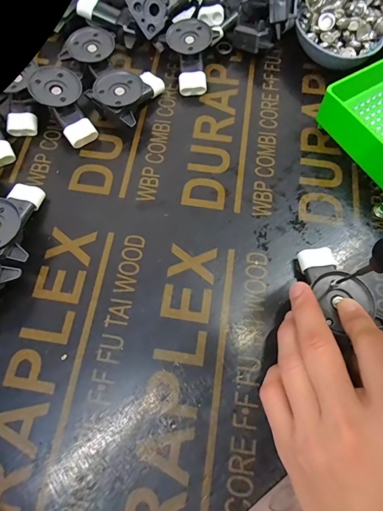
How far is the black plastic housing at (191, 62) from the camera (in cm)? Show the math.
Edge pixels: (185, 19), (202, 95)
Actual size ≈ 7.6 cm
Apparent size = sqrt((202 - 185)^2 + (95 - 19)^2) = 78 px
Focal length ≈ 310 px
Distance = focal length * actual size / apparent size = 310 * 7.6 / 78 = 30.2 cm
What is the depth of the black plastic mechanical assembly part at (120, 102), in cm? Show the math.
Edge pixels: (150, 72), (112, 116)
Actual size ≈ 5.4 cm
Apparent size = sqrt((150 - 112)^2 + (116 - 72)^2) = 58 px
Distance = focal length * actual size / apparent size = 310 * 5.4 / 58 = 28.9 cm
